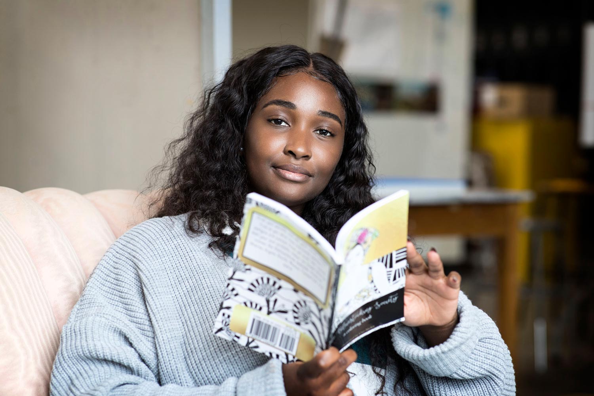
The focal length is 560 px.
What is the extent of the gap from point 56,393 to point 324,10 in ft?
12.0

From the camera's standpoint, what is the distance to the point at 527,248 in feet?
16.4

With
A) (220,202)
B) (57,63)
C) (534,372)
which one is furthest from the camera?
(534,372)

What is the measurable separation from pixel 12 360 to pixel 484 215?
239 cm

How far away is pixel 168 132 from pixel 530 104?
4.63m

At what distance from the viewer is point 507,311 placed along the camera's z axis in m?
2.80

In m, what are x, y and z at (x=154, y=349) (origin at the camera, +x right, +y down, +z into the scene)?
(-0.22, 0.23, 0.87)

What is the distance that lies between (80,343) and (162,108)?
3.41 ft

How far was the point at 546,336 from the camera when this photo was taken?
3289 mm

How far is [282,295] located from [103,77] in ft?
3.92

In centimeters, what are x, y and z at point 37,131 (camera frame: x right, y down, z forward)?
(-73, -19, 159)

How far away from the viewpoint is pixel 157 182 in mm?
1670

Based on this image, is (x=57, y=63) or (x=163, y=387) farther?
(x=57, y=63)

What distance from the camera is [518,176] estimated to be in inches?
197

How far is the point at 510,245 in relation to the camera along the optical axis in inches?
110

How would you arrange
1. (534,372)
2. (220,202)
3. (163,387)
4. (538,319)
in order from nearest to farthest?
1. (163,387)
2. (220,202)
3. (534,372)
4. (538,319)

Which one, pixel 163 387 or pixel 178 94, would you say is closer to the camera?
pixel 163 387

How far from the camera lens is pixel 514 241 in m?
2.80

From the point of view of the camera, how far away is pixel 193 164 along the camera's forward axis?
1.10 meters

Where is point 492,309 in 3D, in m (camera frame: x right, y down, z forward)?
(1.33, 0.76, 3.85)

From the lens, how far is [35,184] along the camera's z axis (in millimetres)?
1593

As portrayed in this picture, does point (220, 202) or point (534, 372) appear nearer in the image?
point (220, 202)

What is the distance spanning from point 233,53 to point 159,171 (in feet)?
1.66
